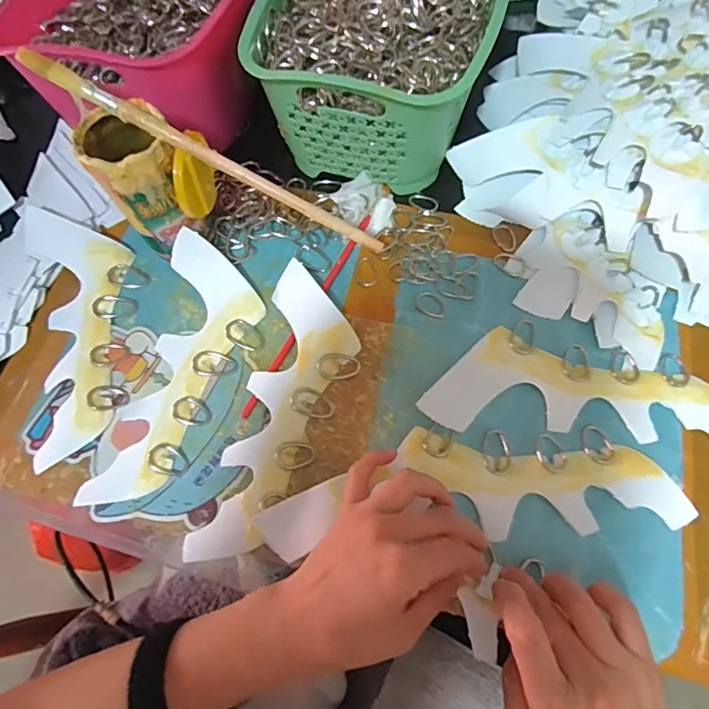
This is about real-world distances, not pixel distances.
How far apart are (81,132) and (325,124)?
7.06 inches

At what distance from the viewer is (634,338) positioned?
0.378m

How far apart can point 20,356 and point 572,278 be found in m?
0.471

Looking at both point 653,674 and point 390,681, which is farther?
point 390,681

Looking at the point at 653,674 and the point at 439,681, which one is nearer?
the point at 653,674

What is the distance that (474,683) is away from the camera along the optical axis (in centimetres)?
36.6

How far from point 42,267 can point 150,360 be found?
141 millimetres

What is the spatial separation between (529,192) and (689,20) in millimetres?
204

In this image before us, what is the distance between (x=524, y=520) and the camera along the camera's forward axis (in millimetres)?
338

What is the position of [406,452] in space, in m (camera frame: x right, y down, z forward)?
(0.039, 0.072, 0.360)

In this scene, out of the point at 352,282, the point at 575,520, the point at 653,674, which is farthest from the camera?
the point at 352,282

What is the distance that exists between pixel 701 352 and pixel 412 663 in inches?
13.26

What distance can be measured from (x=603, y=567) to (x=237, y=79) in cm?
49.8

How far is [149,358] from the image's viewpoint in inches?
15.97

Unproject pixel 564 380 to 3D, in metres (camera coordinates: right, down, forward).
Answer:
(0.163, 0.020, 0.369)

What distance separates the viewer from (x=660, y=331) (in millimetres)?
378

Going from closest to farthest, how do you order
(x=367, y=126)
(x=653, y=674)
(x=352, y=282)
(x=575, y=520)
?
(x=653, y=674), (x=575, y=520), (x=367, y=126), (x=352, y=282)

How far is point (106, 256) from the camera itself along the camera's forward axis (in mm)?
431

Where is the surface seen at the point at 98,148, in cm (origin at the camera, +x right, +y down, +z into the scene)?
(-19.9, -16.1, 37.5)

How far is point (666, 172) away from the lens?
1.118 feet

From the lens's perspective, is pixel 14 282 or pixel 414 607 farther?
pixel 14 282

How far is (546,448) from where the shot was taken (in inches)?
13.93

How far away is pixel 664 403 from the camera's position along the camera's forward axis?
357 millimetres
